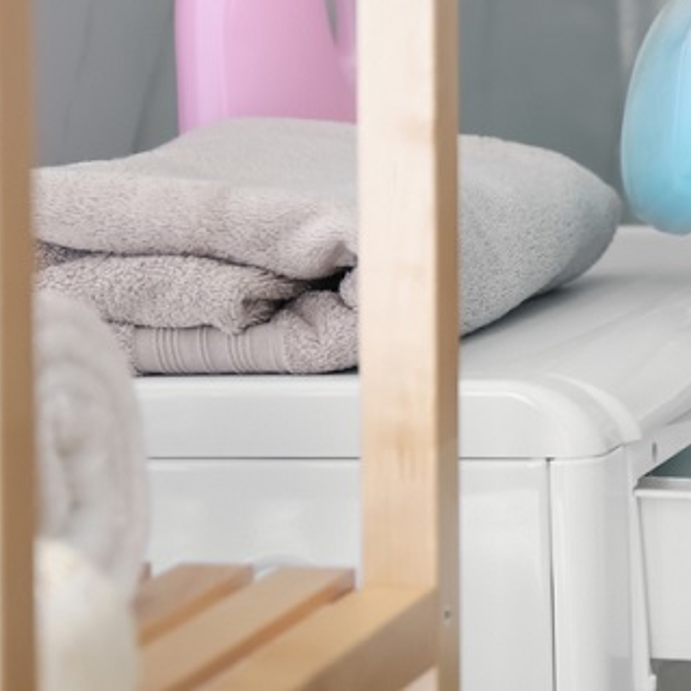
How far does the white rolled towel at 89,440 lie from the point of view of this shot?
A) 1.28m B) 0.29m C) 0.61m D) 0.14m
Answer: A
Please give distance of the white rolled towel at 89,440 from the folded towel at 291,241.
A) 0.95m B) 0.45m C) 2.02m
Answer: B
